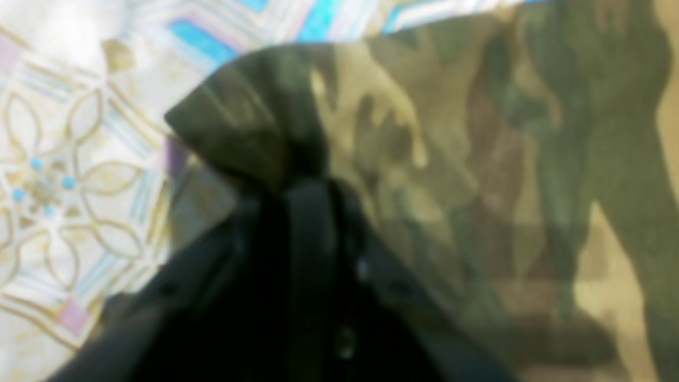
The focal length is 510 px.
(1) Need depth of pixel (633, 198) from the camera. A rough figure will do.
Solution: around 13 cm
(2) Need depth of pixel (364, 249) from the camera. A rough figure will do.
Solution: around 10 cm
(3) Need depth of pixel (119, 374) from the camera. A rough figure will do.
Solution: around 6 cm
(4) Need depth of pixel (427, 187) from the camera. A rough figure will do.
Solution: around 13 cm
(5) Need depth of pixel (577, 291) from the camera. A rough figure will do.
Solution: around 13 cm
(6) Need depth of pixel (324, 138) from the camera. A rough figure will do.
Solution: around 12 cm
